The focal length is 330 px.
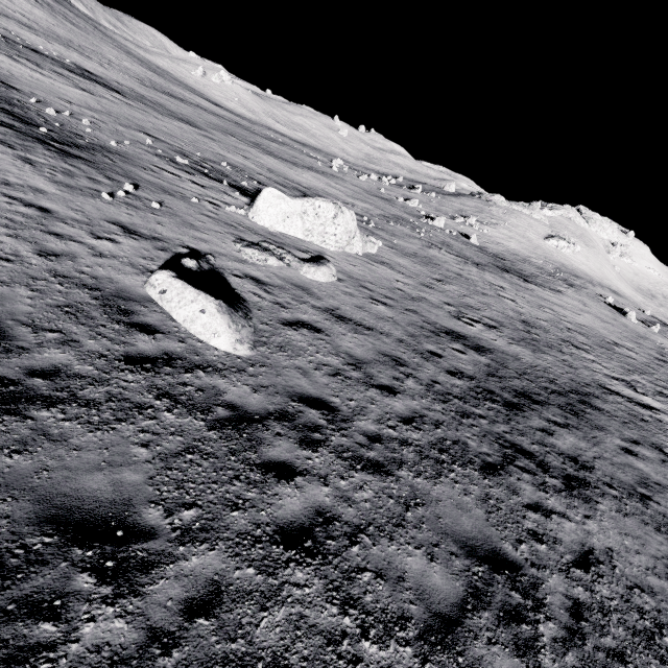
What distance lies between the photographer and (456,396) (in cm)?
1007

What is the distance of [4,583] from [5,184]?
1095cm

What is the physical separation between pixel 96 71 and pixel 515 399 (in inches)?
1877

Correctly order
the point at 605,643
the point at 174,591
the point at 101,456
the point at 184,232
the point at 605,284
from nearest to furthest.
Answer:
the point at 174,591 → the point at 101,456 → the point at 605,643 → the point at 184,232 → the point at 605,284

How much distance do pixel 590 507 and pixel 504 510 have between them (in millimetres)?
3139

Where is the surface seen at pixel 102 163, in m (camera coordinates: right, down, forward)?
(-9.61, -7.10, 13.89)

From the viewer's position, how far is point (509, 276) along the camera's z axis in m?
36.4

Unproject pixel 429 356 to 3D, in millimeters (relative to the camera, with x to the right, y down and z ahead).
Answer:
(3349, 787, 11711)

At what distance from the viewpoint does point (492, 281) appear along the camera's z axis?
29578 mm

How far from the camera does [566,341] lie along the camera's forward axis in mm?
21750

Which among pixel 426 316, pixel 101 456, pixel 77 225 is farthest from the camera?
pixel 426 316

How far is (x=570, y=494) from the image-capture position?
8.17 meters

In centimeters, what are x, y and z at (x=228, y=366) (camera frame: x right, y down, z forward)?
(-220, 68, 695)

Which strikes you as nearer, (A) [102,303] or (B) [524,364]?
(A) [102,303]

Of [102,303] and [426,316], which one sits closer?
[102,303]

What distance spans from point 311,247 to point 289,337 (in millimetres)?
8788

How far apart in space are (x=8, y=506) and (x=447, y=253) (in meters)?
34.2

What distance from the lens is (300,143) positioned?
7525 cm

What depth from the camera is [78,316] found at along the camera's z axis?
6438 millimetres

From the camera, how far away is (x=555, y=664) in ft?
14.9

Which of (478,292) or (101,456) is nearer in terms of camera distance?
(101,456)

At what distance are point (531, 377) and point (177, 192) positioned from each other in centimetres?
1746

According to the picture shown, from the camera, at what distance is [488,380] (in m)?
12.2
